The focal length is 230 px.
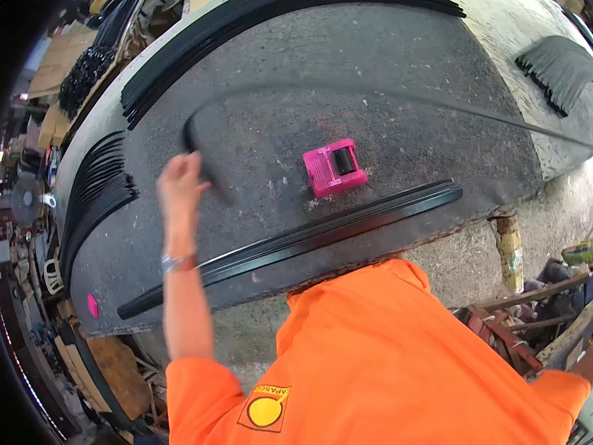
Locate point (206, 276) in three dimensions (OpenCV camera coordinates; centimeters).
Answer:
(-23.7, 13.5, 54.9)

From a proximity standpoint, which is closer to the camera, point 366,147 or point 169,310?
point 169,310

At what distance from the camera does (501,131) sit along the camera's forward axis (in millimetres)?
356

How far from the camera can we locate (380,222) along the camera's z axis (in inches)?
17.79

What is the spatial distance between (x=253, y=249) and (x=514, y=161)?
0.685 m

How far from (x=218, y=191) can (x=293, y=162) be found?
0.669ft

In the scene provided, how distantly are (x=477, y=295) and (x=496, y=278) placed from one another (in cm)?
18.7

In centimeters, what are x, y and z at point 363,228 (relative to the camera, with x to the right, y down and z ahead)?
(13.9, 1.3, 46.2)

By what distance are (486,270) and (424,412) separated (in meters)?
1.479

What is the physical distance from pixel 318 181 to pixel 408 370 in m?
0.367

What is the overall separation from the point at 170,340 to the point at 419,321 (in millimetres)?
380

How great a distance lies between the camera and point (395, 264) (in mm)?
509

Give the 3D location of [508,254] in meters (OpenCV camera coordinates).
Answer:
(0.678, 0.101, 0.493)

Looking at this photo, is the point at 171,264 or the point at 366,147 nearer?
the point at 171,264

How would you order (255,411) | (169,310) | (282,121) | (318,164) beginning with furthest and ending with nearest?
(282,121) > (318,164) > (169,310) > (255,411)

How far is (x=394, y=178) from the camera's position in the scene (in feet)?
1.459

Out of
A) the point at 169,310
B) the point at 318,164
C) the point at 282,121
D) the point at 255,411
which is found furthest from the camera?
the point at 282,121

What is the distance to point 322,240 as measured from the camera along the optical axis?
48.4 centimetres

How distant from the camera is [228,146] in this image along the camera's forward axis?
54.6 centimetres

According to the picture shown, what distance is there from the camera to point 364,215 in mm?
462

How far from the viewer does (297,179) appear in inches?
19.69

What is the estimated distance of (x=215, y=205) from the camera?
1.804 ft
